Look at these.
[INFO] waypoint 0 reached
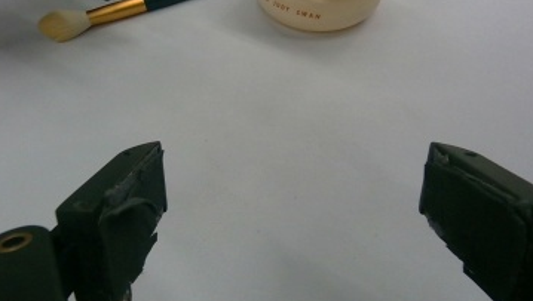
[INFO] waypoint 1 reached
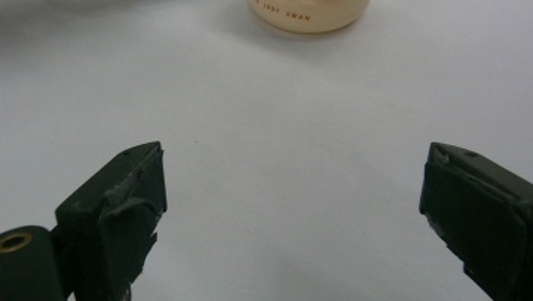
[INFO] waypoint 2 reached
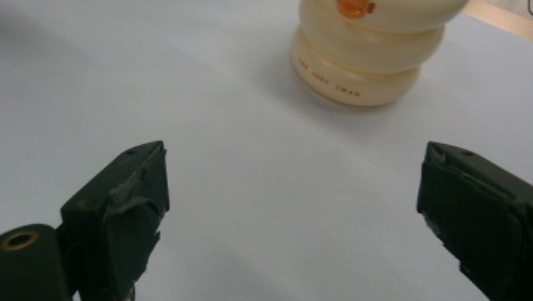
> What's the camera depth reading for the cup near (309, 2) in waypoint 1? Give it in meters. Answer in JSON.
{"result_m": 0.228}
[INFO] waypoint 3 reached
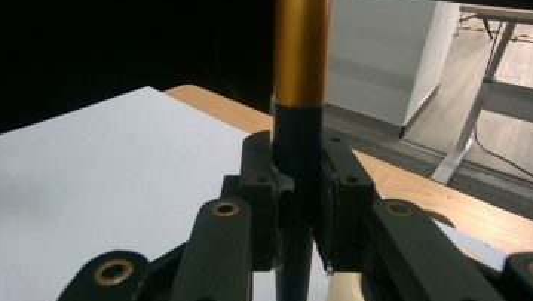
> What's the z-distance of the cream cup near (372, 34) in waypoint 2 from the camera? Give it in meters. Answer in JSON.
{"result_m": 0.201}
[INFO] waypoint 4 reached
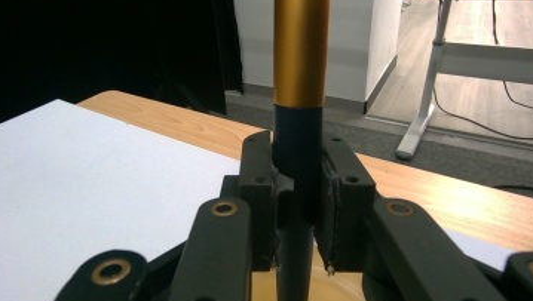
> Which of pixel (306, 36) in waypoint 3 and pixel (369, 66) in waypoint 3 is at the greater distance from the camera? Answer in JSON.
{"result": "pixel (369, 66) in waypoint 3"}
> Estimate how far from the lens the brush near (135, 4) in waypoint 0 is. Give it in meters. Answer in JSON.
{"result_m": 0.261}
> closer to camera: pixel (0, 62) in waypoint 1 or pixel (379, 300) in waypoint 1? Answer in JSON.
{"result": "pixel (379, 300) in waypoint 1"}
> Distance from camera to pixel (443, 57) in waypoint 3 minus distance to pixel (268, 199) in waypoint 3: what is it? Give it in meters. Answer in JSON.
{"result_m": 1.957}
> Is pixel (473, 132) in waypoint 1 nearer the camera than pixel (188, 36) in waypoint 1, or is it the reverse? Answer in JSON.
{"result": "pixel (473, 132) in waypoint 1"}
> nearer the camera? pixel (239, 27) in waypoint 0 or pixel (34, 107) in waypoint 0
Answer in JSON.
{"result": "pixel (34, 107) in waypoint 0"}
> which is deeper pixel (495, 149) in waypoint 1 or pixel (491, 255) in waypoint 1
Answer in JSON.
{"result": "pixel (495, 149) in waypoint 1"}
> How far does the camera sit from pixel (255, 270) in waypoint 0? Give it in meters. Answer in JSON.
{"result_m": 0.153}
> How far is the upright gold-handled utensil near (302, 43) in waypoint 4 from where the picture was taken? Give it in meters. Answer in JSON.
{"result_m": 0.080}
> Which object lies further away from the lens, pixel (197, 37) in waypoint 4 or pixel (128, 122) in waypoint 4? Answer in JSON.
{"result": "pixel (197, 37) in waypoint 4"}
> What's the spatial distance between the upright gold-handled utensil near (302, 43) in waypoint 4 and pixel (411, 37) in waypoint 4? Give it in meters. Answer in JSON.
{"result_m": 3.137}
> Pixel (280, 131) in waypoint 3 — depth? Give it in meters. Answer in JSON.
{"result_m": 0.088}
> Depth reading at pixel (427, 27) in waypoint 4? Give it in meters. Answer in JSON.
{"result_m": 3.006}
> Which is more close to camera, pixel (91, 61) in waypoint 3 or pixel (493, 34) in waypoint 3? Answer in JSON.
{"result": "pixel (91, 61) in waypoint 3"}
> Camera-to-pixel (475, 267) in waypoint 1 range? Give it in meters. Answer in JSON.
{"result_m": 0.076}
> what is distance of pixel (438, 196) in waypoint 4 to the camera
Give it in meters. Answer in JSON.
{"result_m": 0.332}
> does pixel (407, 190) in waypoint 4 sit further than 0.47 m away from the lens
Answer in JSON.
{"result": false}
